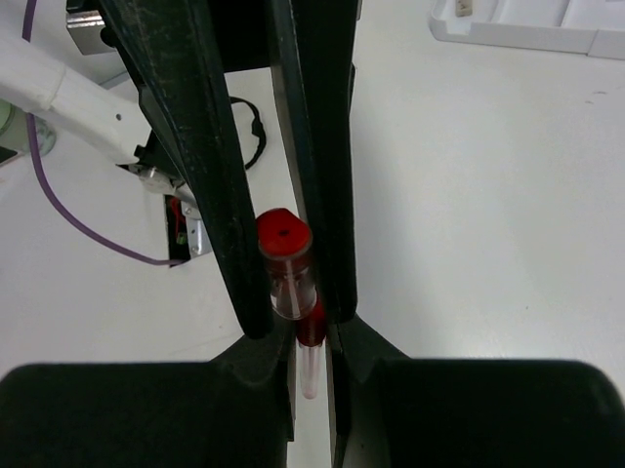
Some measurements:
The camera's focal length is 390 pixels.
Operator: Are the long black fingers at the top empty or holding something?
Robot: Holding something
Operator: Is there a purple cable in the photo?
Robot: Yes, a purple cable curves along the left side.
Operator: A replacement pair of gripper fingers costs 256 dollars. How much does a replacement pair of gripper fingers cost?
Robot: 256 dollars
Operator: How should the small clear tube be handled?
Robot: Gently, without squeezing hard
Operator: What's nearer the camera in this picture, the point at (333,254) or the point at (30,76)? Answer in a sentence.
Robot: The point at (333,254) is the nearer one.
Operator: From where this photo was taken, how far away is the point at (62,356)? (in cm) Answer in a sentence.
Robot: I'd estimate 58.9 cm.
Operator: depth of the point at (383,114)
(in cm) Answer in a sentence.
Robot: It's roughly 53.4 cm from the lens.
